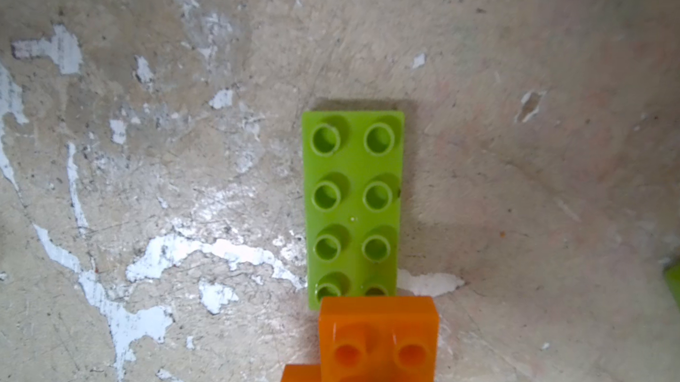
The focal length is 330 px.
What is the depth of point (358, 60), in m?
0.105
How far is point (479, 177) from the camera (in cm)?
11.3
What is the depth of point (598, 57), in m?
0.101
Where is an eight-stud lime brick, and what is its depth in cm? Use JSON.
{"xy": [352, 143], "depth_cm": 10.1}
